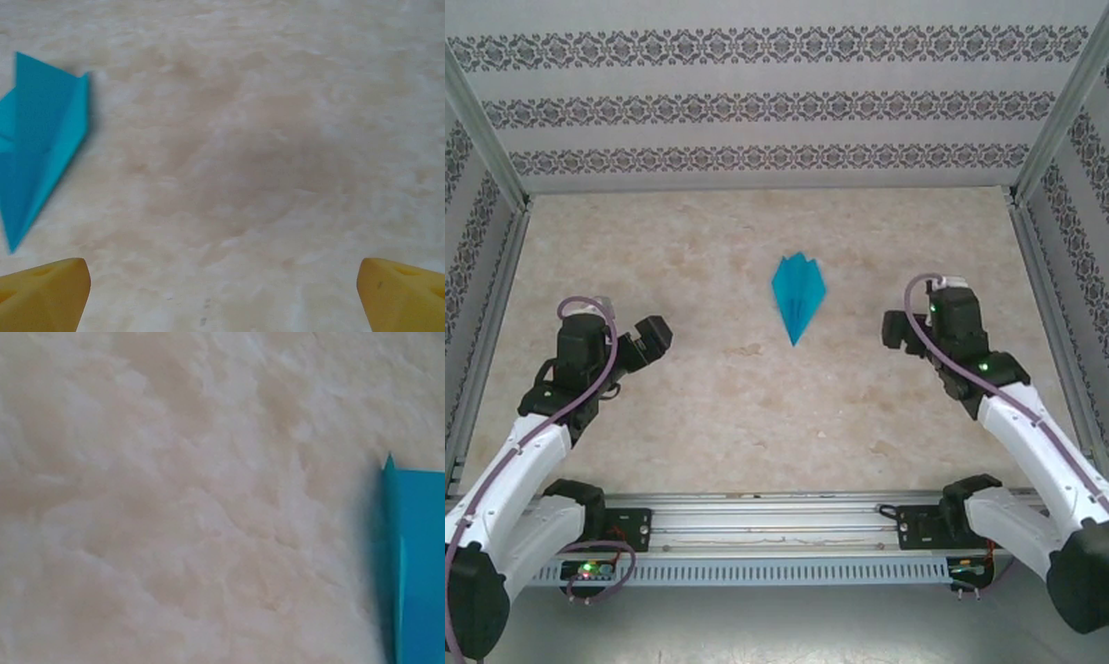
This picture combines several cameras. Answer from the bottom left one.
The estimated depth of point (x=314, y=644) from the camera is 32.5 centimetres.
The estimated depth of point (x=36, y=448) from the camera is 25.4 centimetres.
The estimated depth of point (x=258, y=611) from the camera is 30.7 centimetres.
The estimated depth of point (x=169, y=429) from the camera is 31.6 centimetres.
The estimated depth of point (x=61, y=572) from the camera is 23.7 centimetres.
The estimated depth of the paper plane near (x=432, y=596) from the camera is 37.4 centimetres.
